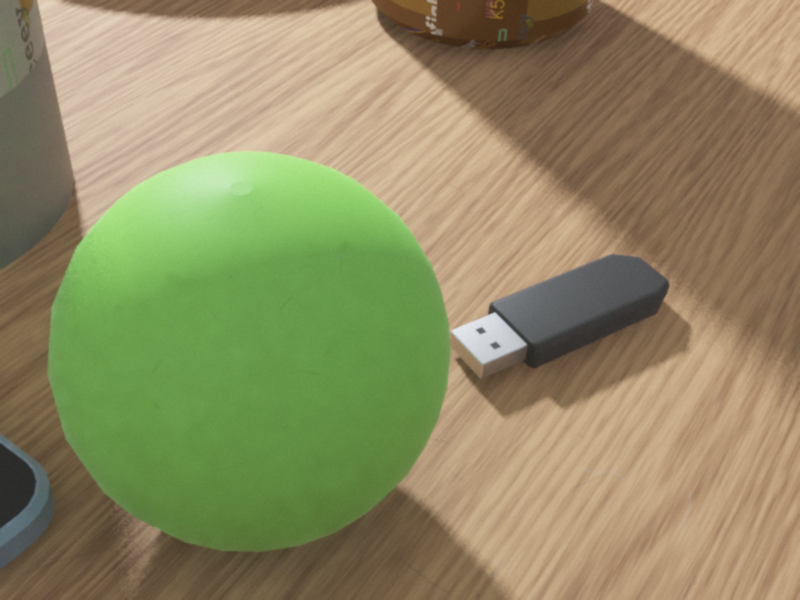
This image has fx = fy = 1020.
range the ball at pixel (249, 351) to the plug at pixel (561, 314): 99 mm
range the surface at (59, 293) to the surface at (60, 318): 6 mm
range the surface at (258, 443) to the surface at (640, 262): 126 mm
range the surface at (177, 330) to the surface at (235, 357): 9 mm
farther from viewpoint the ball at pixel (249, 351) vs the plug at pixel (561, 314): The plug
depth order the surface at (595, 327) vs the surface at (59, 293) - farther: The surface at (595, 327)
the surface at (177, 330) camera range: 142 mm
